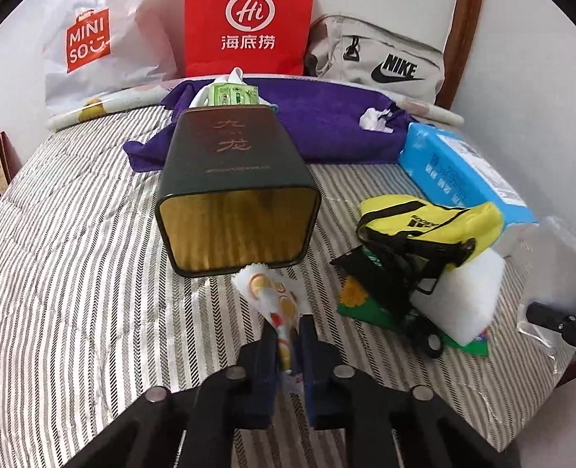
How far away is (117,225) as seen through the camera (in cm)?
16.9

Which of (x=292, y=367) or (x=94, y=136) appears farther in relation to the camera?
(x=94, y=136)

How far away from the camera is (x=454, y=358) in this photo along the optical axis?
0.128 metres

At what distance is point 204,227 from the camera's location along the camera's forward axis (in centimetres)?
12.1

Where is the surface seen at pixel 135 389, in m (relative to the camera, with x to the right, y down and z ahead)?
(-0.078, 0.077, 0.096)

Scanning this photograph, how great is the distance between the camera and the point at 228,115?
0.167 m

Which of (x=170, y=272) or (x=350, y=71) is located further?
(x=350, y=71)

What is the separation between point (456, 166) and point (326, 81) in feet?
0.953

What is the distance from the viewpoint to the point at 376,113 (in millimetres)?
312

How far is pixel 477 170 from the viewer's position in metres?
0.189

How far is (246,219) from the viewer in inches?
4.91

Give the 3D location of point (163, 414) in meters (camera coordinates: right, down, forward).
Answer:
(-0.035, 0.050, 0.053)

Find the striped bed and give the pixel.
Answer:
(61, 259)

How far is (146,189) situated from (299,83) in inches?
11.84

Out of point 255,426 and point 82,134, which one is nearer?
point 255,426

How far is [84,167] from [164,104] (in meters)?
0.153

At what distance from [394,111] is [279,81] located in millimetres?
193

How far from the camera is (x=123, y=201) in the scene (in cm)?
18.7
